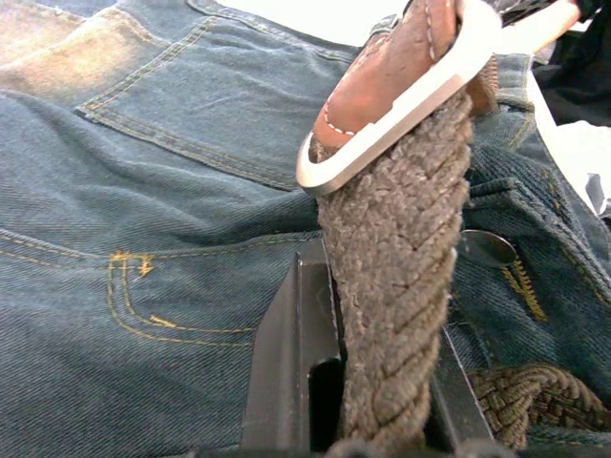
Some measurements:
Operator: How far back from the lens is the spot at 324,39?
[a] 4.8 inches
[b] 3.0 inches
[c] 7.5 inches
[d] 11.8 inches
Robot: d
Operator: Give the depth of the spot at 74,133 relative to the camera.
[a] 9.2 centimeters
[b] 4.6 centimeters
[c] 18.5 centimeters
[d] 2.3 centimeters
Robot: c
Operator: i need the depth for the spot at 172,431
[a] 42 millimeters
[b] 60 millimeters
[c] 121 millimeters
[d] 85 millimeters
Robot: c
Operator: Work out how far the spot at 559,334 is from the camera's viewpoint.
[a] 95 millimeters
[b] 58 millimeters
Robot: a
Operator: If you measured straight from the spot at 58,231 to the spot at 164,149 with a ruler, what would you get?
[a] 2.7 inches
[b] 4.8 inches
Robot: a
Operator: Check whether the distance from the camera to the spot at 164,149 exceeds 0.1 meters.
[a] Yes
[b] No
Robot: a
